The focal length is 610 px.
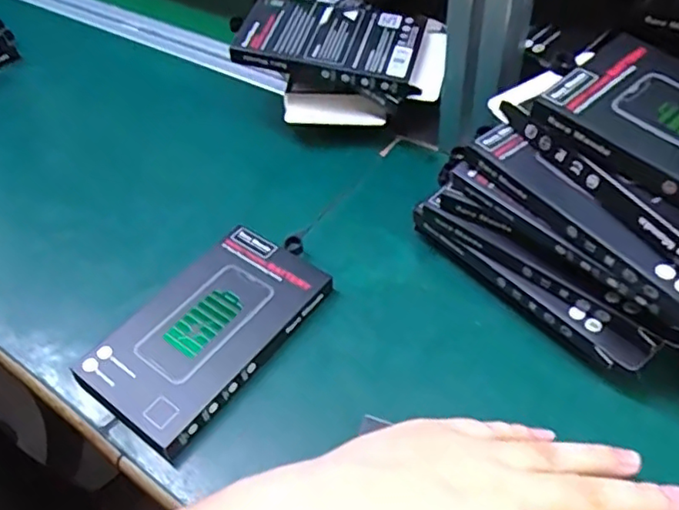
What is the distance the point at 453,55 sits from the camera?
0.389 metres

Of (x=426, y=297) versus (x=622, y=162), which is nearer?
(x=622, y=162)

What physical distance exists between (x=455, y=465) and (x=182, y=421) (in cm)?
13.9

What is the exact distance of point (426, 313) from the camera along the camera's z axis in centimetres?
35.2

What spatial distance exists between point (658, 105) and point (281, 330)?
0.216m

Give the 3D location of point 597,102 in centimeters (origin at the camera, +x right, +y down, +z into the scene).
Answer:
(12.0, -7.1, 28.2)

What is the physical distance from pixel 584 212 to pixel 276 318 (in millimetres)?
166

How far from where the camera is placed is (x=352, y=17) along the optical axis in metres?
0.448

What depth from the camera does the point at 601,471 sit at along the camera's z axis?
0.858ft

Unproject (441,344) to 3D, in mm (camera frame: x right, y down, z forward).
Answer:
(57, 50, 339)

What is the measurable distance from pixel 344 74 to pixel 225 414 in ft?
0.798

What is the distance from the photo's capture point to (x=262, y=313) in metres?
0.341

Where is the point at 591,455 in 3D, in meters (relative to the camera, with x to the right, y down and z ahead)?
(0.111, 0.088, 0.267)

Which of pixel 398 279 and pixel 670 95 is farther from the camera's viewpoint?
pixel 398 279

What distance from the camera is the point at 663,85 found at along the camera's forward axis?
0.288 meters

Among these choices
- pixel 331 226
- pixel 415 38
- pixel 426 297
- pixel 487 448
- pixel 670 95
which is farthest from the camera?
pixel 415 38

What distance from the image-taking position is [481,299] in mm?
352

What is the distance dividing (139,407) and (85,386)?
33 millimetres

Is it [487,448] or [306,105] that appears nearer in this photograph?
[487,448]

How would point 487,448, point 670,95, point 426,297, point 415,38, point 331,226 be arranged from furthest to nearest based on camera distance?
point 415,38, point 331,226, point 426,297, point 670,95, point 487,448

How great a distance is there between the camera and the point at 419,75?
43.3 centimetres

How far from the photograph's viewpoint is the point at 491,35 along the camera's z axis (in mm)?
363

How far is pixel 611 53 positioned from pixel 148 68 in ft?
1.370
